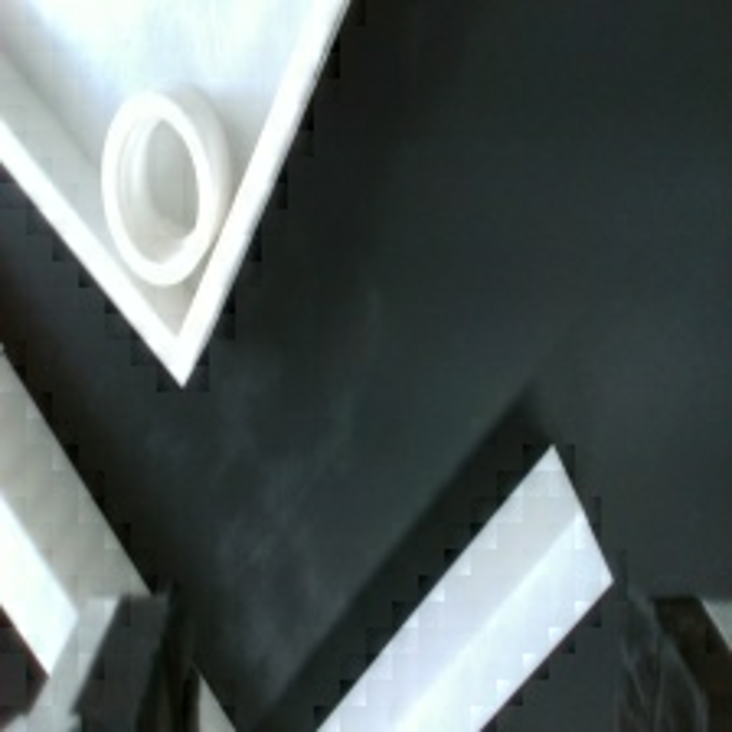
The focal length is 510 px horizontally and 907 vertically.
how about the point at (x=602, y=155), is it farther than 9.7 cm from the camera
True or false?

true

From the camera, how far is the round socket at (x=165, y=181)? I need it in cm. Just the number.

17.8

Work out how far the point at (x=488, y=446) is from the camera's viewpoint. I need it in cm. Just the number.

20.2

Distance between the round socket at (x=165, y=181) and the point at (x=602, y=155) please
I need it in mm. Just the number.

153

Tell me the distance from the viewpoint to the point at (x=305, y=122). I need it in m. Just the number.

0.179

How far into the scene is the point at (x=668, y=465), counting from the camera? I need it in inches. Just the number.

8.1

